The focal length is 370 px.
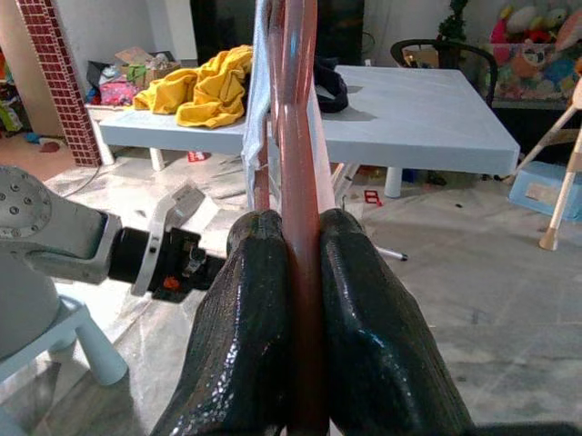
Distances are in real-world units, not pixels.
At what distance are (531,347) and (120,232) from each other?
115.3 centimetres

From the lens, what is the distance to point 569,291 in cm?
121.9

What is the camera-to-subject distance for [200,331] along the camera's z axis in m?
0.062

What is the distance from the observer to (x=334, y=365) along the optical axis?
6.2 centimetres

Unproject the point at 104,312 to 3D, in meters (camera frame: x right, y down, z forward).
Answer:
(-0.643, 0.330, 1.267)

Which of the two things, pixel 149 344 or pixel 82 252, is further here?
pixel 149 344

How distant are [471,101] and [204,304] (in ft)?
2.981

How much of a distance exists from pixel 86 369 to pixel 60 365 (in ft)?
0.296

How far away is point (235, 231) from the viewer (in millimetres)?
86

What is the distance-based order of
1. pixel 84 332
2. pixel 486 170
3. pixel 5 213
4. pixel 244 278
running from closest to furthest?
pixel 244 278 → pixel 5 213 → pixel 486 170 → pixel 84 332

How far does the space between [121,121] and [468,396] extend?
105.7 cm

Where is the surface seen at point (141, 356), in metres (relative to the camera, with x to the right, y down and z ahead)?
(-0.450, 0.423, 1.108)

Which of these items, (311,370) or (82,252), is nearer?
(311,370)

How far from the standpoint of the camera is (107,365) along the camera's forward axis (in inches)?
40.08

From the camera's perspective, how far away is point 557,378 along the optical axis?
3.168 ft

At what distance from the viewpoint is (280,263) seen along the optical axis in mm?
70

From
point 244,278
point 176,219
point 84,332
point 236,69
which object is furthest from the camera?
point 84,332

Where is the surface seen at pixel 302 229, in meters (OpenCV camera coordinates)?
(0.002, 0.003, 0.078)

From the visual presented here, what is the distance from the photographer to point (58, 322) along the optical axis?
892 mm

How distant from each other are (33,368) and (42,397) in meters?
0.126

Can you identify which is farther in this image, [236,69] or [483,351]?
[483,351]

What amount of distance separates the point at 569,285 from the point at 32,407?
5.529 ft

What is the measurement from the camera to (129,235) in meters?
0.346
